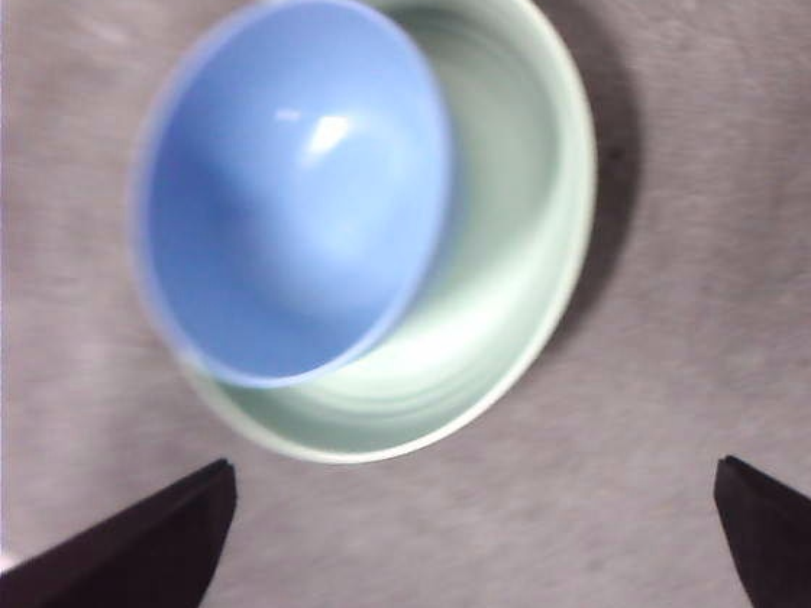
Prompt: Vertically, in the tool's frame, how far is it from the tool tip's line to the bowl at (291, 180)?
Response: The TCP, moving up or down in the tool frame to center on the bowl at (291, 180), needs to go 2.6 centimetres up.

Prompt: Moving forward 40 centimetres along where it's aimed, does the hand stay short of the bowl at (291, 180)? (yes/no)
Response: no

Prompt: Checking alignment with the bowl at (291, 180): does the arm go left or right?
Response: Relative to the gripper, the bowl at (291, 180) is on the left.

